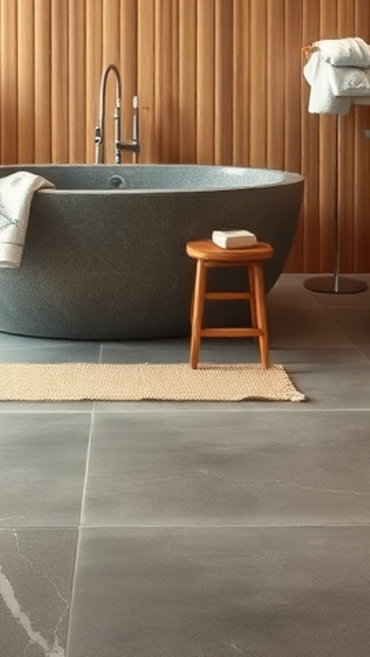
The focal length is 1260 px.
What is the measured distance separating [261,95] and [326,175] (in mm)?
498

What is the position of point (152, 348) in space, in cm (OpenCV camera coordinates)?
(-12, 7, 453)

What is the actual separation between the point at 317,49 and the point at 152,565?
3708 millimetres

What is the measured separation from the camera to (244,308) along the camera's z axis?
15.4 ft

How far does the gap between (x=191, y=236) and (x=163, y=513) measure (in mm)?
1773

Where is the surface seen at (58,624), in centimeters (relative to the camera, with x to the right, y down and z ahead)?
(-22, 51, 222)

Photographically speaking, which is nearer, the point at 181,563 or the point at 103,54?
the point at 181,563

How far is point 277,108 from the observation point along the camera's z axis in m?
5.94

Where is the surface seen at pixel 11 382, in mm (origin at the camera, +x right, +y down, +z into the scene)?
(-542, 169, 3952)

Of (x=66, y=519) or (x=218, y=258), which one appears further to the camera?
(x=218, y=258)

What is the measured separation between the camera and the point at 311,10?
587 centimetres

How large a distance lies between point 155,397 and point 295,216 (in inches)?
47.7

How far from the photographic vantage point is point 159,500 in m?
2.88

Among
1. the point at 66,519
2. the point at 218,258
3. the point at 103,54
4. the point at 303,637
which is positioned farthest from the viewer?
the point at 103,54

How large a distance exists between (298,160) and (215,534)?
11.7 ft

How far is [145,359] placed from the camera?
435 centimetres

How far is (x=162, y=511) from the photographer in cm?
281

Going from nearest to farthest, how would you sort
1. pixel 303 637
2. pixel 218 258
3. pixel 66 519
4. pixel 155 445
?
1. pixel 303 637
2. pixel 66 519
3. pixel 155 445
4. pixel 218 258

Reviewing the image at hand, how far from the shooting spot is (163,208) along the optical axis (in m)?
4.35

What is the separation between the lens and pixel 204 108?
5.93 m

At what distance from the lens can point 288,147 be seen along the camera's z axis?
598 cm

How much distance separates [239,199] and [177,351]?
1.91ft
